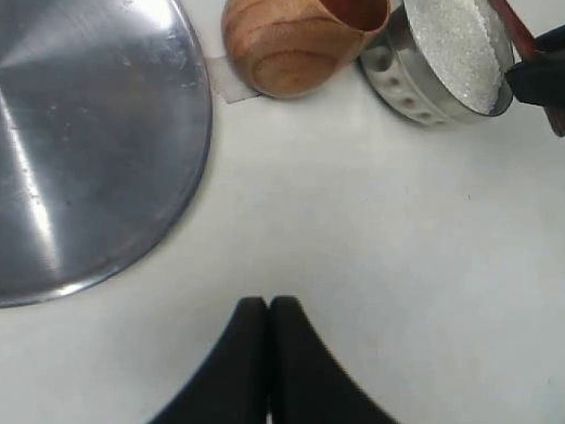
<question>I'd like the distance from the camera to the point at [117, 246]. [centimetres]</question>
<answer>23.1 cm</answer>
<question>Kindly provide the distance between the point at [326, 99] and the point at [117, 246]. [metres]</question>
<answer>0.190 m</answer>
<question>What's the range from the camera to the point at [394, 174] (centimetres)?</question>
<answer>39.1 cm</answer>
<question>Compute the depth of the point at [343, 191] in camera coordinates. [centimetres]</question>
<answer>34.9 cm</answer>
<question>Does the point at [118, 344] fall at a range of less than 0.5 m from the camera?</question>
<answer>yes</answer>
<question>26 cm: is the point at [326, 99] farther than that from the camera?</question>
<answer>yes</answer>
